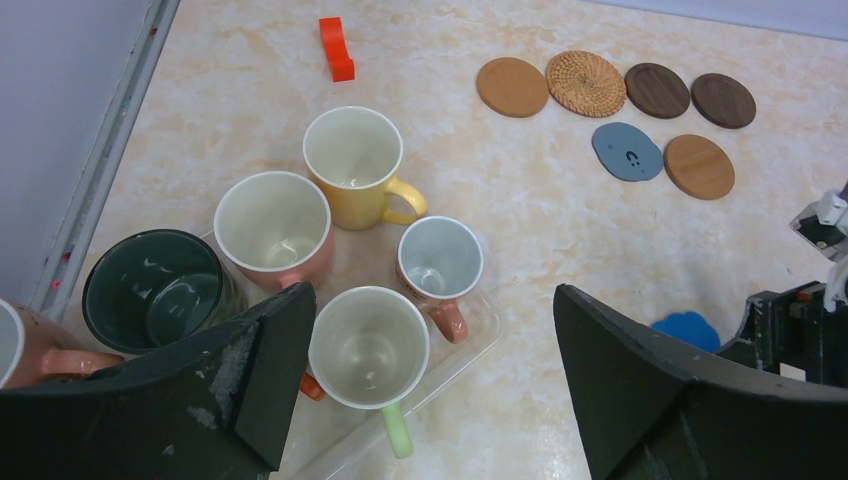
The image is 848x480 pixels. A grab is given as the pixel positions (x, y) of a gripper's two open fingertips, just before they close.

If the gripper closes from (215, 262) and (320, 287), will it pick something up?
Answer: No

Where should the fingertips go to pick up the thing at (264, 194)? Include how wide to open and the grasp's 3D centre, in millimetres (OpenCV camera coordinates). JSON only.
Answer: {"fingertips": [[222, 258], [334, 213]], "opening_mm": 90, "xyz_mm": [-117, -4, 336]}

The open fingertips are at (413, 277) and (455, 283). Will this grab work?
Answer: No

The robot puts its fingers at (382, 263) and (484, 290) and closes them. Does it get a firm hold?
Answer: Yes

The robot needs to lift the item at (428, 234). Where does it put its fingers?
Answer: [[385, 263], [482, 283]]

